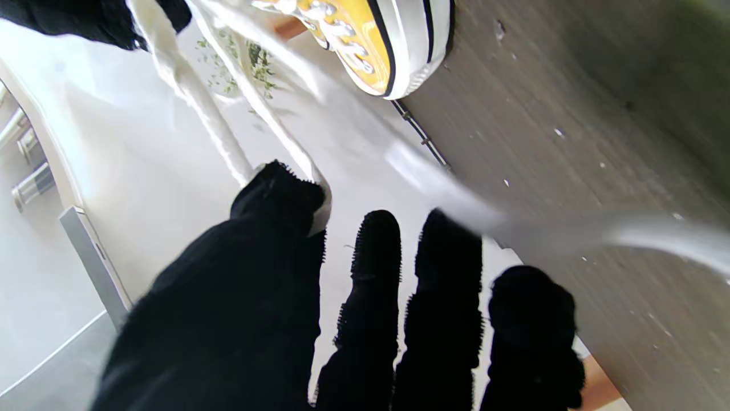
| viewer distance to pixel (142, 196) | 50.4 cm |
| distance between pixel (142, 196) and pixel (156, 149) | 7.9 cm |
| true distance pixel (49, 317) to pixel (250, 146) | 46.6 cm |
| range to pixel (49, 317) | 53.5 cm |
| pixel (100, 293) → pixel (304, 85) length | 47.1 cm |
